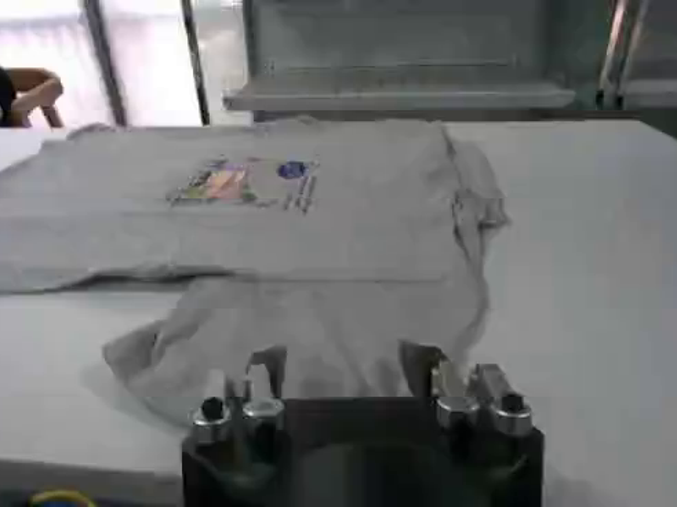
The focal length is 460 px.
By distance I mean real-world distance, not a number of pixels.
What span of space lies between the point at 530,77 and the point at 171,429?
54.31 inches

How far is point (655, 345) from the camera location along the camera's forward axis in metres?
0.251

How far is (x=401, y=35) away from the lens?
1454mm

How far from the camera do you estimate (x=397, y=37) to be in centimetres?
145.7

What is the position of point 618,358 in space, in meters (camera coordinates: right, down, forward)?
(0.151, 0.057, 0.243)

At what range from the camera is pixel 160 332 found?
26.2 cm

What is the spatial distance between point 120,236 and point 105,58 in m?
1.803

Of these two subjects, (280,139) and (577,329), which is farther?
(280,139)

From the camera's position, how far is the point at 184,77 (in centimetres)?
183.3

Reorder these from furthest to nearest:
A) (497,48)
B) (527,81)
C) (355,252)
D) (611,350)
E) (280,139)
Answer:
(497,48), (527,81), (280,139), (355,252), (611,350)

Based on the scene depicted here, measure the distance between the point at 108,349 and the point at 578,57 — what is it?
134.0cm

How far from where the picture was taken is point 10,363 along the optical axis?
0.846 ft

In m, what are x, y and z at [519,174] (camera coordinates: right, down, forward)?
(0.192, -0.084, 0.487)

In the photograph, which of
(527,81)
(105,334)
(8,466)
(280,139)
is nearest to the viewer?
(8,466)

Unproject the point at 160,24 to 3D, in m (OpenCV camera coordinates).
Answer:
(-0.682, -0.878, 1.751)

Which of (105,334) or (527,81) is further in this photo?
(527,81)

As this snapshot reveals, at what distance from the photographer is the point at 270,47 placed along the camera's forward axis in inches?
59.75

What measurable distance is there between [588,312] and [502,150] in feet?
1.079

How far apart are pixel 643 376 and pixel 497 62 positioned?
1438 millimetres

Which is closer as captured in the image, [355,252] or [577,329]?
[577,329]

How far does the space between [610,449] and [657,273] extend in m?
0.172

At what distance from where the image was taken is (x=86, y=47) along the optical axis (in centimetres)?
185.1

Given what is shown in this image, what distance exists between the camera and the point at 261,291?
302mm
